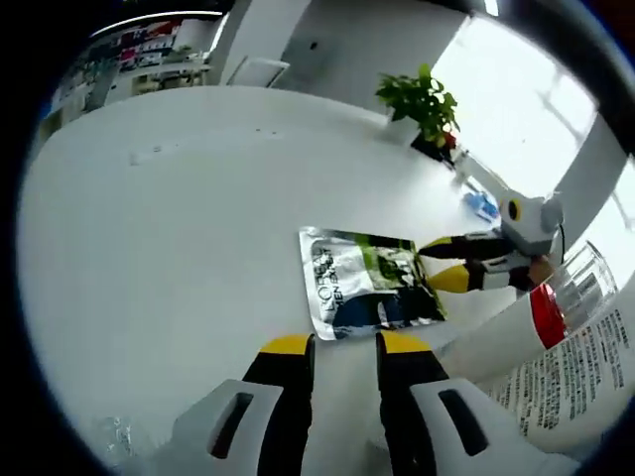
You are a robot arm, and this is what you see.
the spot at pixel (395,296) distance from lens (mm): 197
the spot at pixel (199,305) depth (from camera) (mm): 119
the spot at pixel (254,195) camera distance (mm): 214
